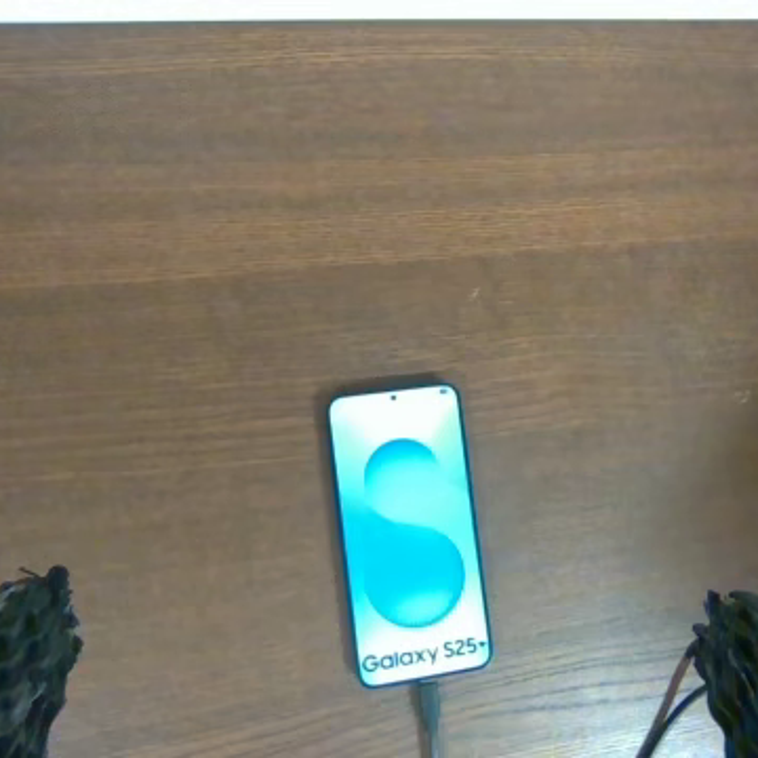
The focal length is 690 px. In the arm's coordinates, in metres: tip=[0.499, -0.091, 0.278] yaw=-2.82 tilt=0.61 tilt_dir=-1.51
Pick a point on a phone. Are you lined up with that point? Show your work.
Phone: at (394, 428)
Spot straight below the gripper: (303, 508)
Error right in the picture ≈ 0.048 m
Error up in the picture ≈ 0.044 m
Picture right, in the arm's axes = (cos(yaw), sin(yaw)) = (cos(-2.82), sin(-2.82)) = (-0.949, -0.316)
Picture up, in the arm's axes = (-sin(yaw), cos(yaw)) = (0.316, -0.949)
Move = error right × picture right + error up × picture up = 0.048 × (-0.949, -0.316) + 0.044 × (0.316, -0.949) = (-0.032, -0.057) m
New position = tip + move = (0.499, -0.091) + (-0.032, -0.057) = (0.467, -0.148) m
Length of the move = √((-0.032)² + (-0.057)²) = 0.065 m
Lined up (within 0.02 m)? 0.065 ≥ 0.02, so no
